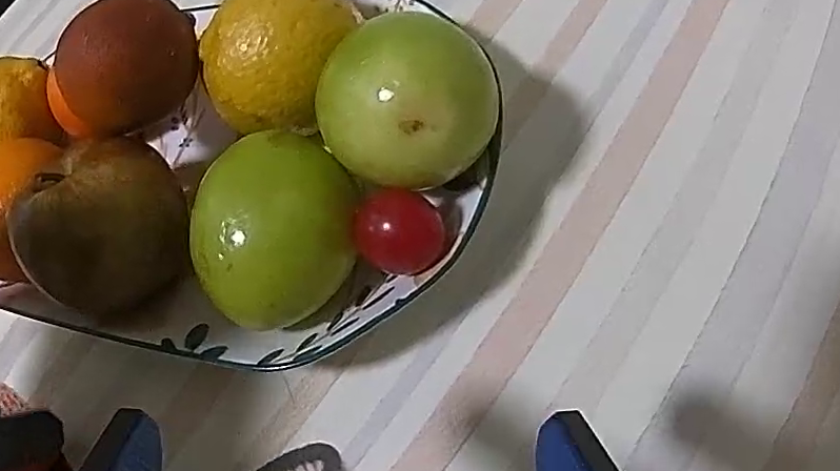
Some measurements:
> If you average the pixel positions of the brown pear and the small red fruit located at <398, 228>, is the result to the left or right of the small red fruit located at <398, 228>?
left
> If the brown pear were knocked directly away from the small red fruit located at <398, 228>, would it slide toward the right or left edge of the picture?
left
